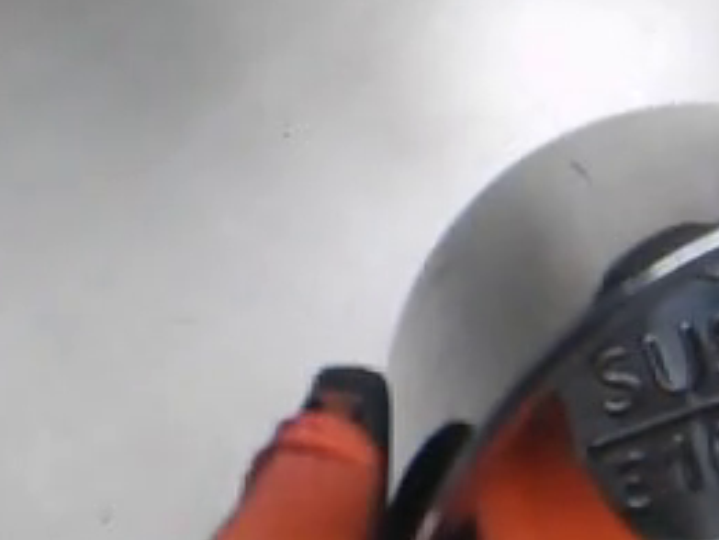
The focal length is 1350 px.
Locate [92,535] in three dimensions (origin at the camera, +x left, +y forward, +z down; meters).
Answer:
(0.066, 0.355, 0.065)

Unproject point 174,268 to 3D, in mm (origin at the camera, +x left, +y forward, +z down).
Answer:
(51, 379, -1)

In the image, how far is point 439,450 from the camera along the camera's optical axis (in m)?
0.099

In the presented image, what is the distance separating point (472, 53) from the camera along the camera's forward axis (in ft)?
1.419

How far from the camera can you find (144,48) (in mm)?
391

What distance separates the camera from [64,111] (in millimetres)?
378

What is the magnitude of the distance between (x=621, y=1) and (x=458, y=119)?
0.083 m

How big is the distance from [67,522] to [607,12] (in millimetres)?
241

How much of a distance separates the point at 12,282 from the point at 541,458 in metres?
0.282

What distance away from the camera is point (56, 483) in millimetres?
355

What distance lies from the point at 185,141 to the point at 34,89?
44 mm

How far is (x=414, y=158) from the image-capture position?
41.5cm

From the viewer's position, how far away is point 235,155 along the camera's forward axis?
39.4 cm

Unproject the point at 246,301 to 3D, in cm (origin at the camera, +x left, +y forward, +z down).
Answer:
(3.1, 38.4, 0.9)

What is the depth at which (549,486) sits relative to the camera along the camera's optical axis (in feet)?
0.315

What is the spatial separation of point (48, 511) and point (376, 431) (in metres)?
0.265

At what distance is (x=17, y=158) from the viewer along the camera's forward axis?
0.370 m

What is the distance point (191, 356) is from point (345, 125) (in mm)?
85
